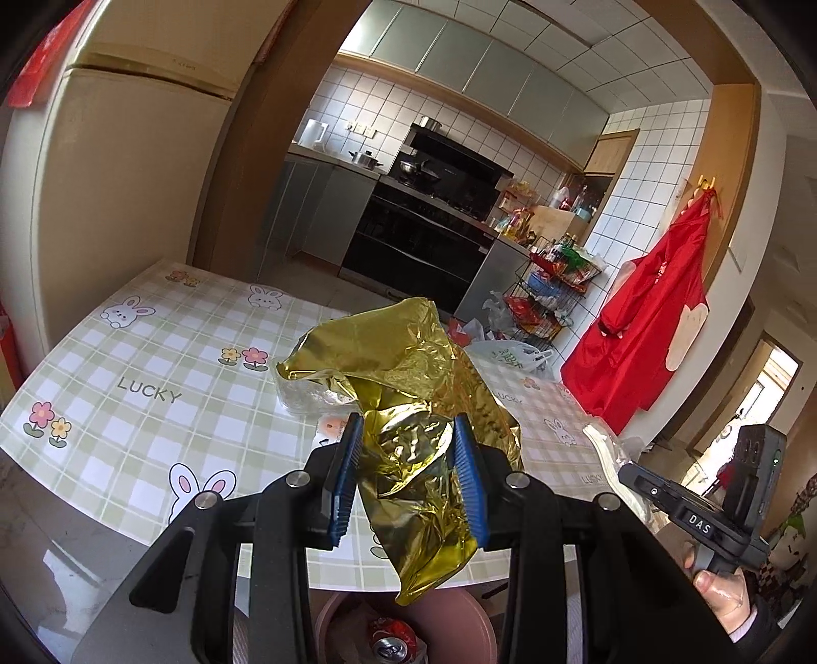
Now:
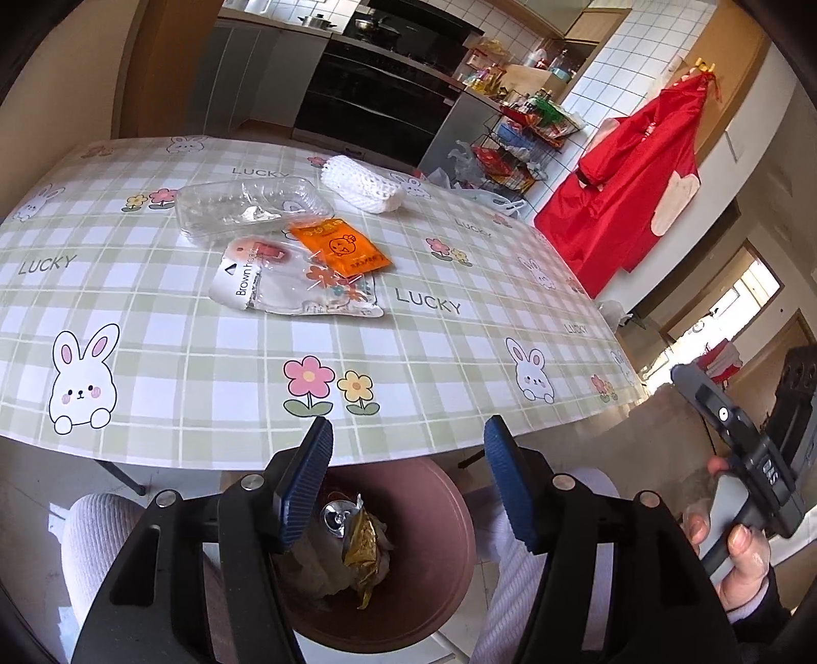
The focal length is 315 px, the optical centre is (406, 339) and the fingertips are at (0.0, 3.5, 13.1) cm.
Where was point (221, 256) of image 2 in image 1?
[315, 429]
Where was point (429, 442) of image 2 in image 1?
[469, 577]
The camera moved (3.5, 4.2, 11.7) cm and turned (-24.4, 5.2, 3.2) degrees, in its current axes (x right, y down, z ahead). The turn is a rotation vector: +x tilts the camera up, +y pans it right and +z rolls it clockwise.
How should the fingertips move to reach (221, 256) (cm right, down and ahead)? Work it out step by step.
Match in image 1: (315, 429)
Lens distortion: too large to triangulate
Depth ≈ 27.1 cm
Right of the camera ≈ -18.7 cm
Down from the camera ≈ -8.4 cm
From the fingertips = (right, down, depth) - fingertips = (-18.7, -8.4, 27.1) - (0.0, 3.5, 13.1) = (-18.7, -11.9, 14.0) cm
Would the fingertips close on that exact spot? no
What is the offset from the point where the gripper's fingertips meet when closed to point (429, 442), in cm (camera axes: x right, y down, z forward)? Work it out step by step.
Match in image 1: (469, 577)
Lens distortion: too large to triangulate
Depth ≈ 25.4 cm
Right of the camera ≈ 1.9 cm
Down from the camera ≈ 8.7 cm
From the fingertips = (right, down, depth) - fingertips = (1.9, 8.7, 25.4) - (0.0, 3.5, 13.1) = (1.9, 5.2, 12.3) cm
Would the fingertips close on that exact spot? no
